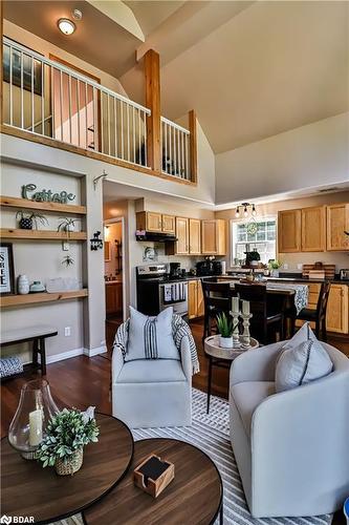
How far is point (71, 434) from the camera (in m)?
1.134
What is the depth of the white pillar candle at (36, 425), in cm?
122.5
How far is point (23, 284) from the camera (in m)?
3.340
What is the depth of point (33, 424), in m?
1.260
